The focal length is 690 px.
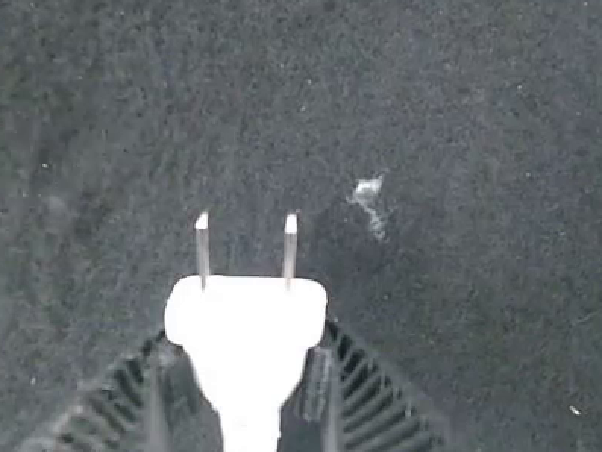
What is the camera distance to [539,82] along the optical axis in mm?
170

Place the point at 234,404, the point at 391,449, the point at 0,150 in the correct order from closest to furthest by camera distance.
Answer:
the point at 391,449
the point at 234,404
the point at 0,150

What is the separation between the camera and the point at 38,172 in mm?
152

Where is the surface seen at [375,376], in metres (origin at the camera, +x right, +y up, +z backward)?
(0.012, -0.024, -0.109)

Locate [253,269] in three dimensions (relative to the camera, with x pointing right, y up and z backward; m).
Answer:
(-0.011, -0.010, -0.157)

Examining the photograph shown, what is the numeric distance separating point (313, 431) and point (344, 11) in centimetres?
9.8

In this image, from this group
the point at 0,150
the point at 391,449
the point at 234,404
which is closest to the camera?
the point at 391,449

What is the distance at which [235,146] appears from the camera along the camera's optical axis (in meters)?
0.159

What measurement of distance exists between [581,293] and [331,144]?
7.0 cm

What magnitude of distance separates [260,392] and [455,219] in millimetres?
72

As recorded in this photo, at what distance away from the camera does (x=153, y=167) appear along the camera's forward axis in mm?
156

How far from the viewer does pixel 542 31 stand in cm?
17.2

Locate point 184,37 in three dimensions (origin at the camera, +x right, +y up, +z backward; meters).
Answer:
(-0.027, 0.043, -0.159)

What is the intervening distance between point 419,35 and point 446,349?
75mm

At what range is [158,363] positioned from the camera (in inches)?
4.38

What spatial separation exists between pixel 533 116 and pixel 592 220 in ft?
0.096

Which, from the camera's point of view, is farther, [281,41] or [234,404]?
[281,41]

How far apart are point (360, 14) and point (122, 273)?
8.2cm

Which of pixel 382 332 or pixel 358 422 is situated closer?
pixel 358 422

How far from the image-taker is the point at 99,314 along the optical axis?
0.152 metres

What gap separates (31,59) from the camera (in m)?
0.154

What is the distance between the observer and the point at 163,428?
0.100 m
